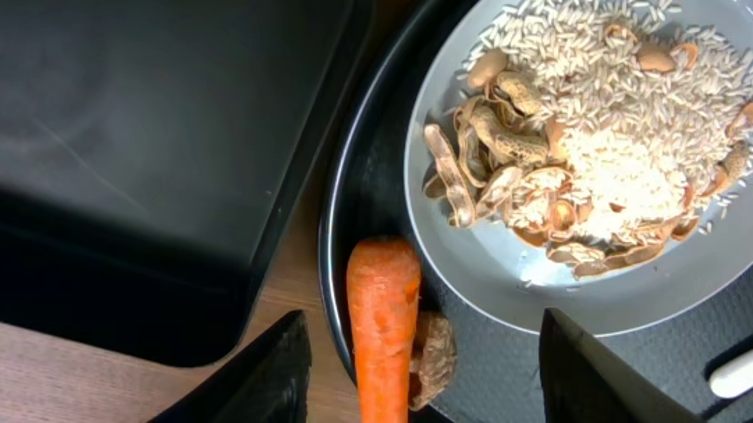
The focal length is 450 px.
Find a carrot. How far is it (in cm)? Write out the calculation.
Position in the image: (382, 267)
Endpoints: (352, 330), (414, 330)
Apparent size = 414 - 352 = 62 px
Actual size ≈ 2.7 cm
Distance = focal length × actual size / apparent size = 450 × 2.7 / 62 = 19.6 cm
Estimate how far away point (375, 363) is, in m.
0.202
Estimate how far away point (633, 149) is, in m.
0.189
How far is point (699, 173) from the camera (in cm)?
20.6
